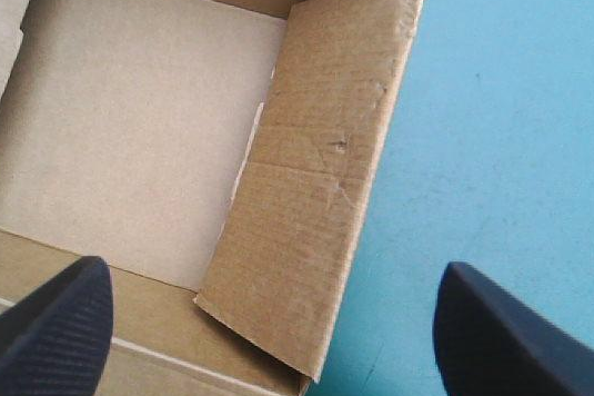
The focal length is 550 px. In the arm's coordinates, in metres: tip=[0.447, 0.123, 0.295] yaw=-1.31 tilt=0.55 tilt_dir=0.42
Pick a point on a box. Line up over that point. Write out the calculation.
Box: pixel (187, 131)
Where the gripper would land: (296, 277)
Gap right in the picture ≈ -0.074 m
Gap up in the picture ≈ 0.085 m
Picture right, in the arm's axes = (cos(yaw), sin(yaw)) = (cos(-1.31), sin(-1.31)) = (0.258, -0.966)
Picture up, in the arm's axes = (-sin(yaw), cos(yaw)) = (0.966, 0.258)
Move = gap right × picture right + gap up × picture up = -0.074 × (0.258, -0.966) + 0.085 × (0.966, 0.258) = (0.063, 0.093) m
Goal = tip + move = (0.447, 0.123) + (0.063, 0.093) = (0.510, 0.216) m
Distance to move = √(0.063² + 0.093²) = 0.112 m
Already lined up (within 0.02 m)? 0.112 ≥ 0.02, so no
